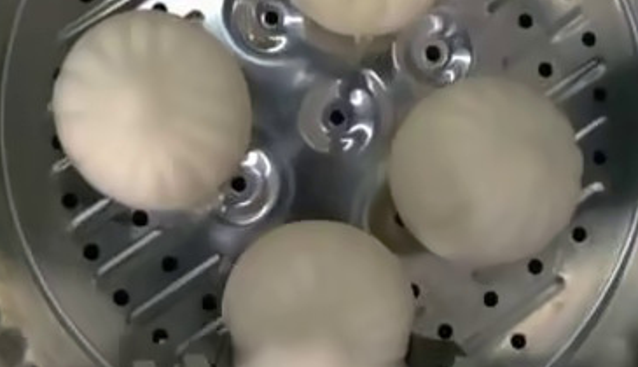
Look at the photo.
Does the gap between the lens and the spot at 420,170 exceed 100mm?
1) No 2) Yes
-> 2
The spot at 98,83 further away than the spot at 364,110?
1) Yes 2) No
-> 2
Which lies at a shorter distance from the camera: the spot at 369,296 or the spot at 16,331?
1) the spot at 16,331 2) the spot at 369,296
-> 1
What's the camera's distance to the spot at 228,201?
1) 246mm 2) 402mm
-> 1
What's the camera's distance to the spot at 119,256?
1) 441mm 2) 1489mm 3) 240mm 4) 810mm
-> 3
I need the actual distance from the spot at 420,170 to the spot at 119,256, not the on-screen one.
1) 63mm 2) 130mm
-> 2
